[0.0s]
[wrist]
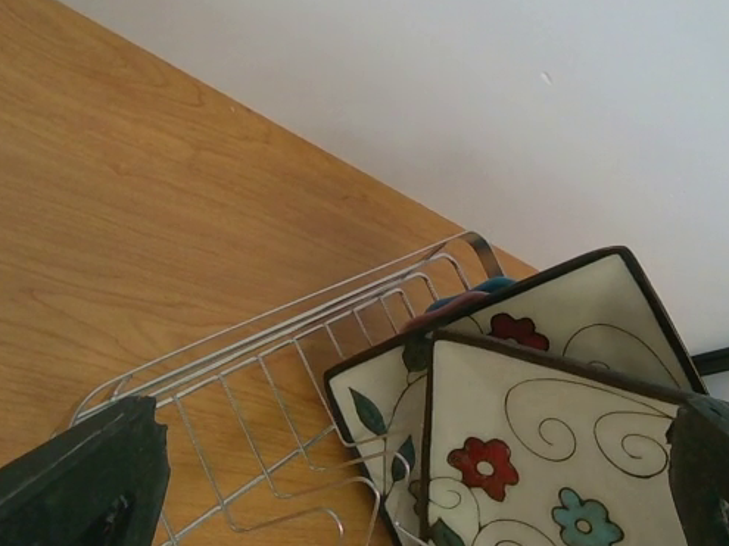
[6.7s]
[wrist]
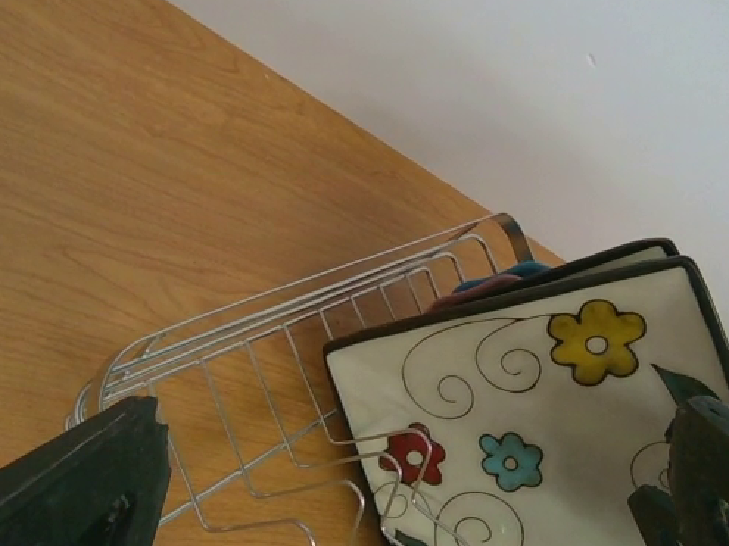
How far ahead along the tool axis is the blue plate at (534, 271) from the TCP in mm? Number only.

251

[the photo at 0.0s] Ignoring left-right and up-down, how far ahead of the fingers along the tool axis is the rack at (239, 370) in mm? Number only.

225

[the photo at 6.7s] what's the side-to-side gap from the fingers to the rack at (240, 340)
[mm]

left by 110

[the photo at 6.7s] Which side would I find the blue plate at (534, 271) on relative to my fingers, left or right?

right

